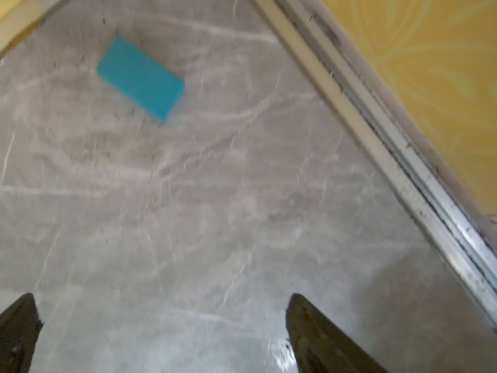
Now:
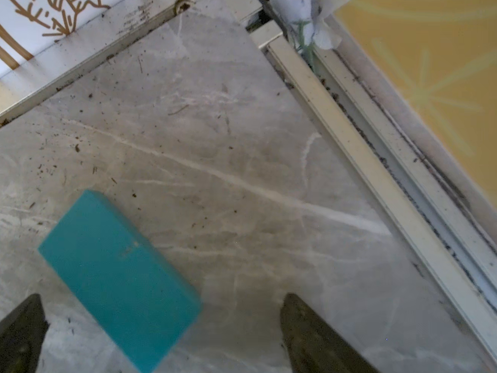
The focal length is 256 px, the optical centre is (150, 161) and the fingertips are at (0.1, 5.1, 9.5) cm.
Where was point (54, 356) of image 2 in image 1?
[110, 133]
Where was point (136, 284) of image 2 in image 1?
[151, 78]
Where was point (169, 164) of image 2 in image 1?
[160, 22]
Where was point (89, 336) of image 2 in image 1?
[127, 119]
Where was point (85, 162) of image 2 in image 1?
[110, 28]
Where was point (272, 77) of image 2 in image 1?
out of view
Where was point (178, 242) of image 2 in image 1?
[170, 63]
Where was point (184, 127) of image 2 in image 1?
out of view
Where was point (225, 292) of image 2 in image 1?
[196, 84]
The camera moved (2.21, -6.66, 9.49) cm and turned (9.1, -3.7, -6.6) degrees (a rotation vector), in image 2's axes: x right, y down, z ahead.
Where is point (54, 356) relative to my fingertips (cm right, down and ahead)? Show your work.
Match in image 1: (110, 133)
Lens distortion: small, but non-square pixels can throw off triangulation
Estimated depth ≈ 10.5 cm
Right of the camera ≈ -4.0 cm
Down from the camera ≈ 7.5 cm
From the fingertips = (right, down, depth) - fingertips = (-4.0, 7.5, 10.5) - (0.1, 5.1, 9.5) = (-4.1, 2.4, 1.0) cm
Between the fingers? no
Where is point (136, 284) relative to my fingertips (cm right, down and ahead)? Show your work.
Match in image 1: (151, 78)
Lens distortion: small, but non-square pixels can throw off triangulation
Estimated depth ≈ 9.2 cm
Right of the camera ≈ -0.5 cm
Down from the camera ≈ 4.2 cm
From the fingertips = (right, down, depth) - fingertips = (-0.5, 4.2, 9.2) - (0.1, 5.1, 9.5) = (-0.6, -0.9, -0.3) cm
Between the fingers? yes
